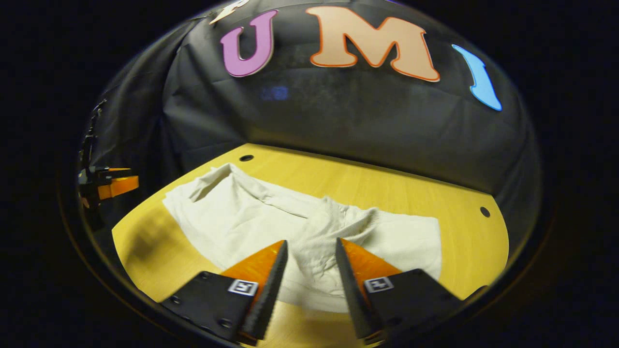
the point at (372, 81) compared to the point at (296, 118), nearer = the point at (372, 81)
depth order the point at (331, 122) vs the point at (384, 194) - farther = the point at (331, 122)
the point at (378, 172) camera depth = 46.9cm
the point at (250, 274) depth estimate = 7.5cm
